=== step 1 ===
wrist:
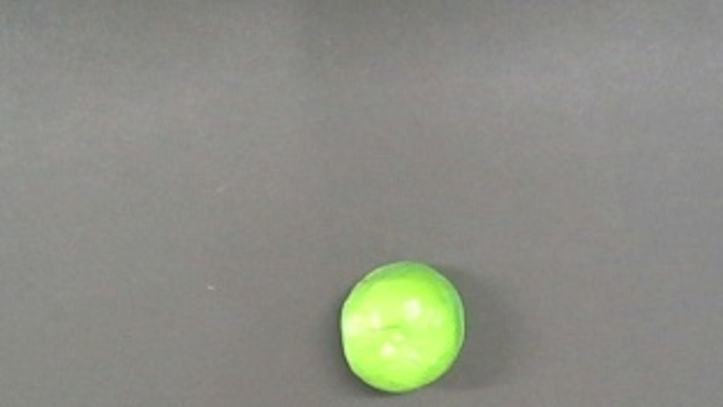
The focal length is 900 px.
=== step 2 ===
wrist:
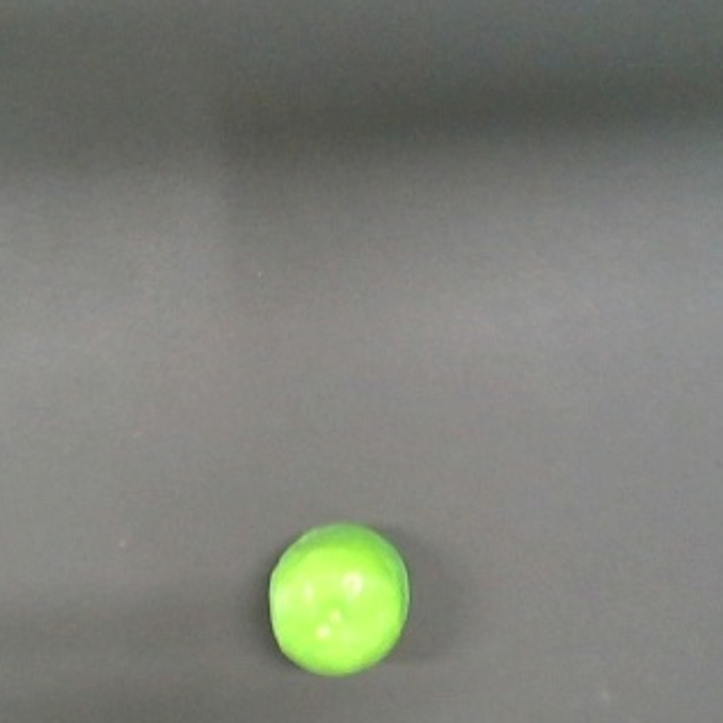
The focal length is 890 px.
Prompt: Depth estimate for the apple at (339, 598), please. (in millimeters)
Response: Estimated at 442 millimeters.

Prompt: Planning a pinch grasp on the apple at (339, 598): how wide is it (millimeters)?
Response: Just about 74 millimeters.

